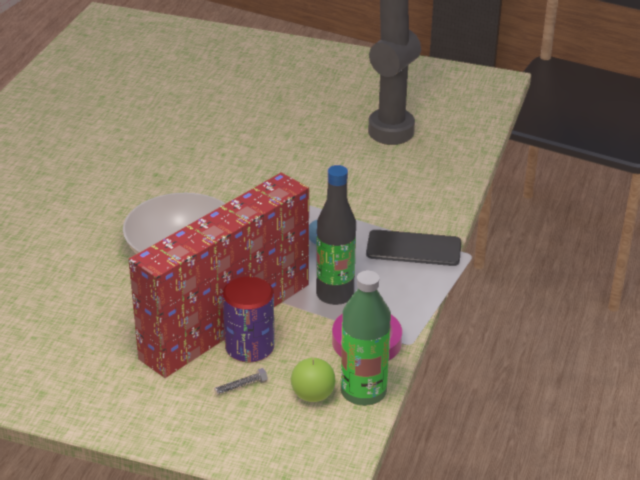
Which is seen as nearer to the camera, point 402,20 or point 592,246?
point 402,20

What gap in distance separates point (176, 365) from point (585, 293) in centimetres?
183.2

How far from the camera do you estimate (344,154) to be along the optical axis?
7.813ft

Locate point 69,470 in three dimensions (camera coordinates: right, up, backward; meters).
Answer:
(-0.567, -0.521, -2.967)

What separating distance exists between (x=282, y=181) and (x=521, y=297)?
1.632m

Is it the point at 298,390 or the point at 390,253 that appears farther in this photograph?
the point at 390,253

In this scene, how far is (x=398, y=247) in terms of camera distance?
2.144m

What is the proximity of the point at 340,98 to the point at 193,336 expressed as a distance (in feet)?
2.589

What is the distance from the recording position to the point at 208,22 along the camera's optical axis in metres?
2.786

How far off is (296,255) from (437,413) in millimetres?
1218

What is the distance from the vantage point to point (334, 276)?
2.004 m

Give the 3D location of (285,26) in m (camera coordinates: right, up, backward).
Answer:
(-0.123, 0.763, -4.685)

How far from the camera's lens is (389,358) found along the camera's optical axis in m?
1.933

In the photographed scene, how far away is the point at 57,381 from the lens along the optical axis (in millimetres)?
1895

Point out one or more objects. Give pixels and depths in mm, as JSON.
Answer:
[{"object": "bottle", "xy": [365, 343], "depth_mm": 1791}, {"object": "can", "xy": [248, 319], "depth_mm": 1877}]

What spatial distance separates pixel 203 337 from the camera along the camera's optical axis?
1926 millimetres

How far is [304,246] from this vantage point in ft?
6.626

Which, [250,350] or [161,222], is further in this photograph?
[161,222]
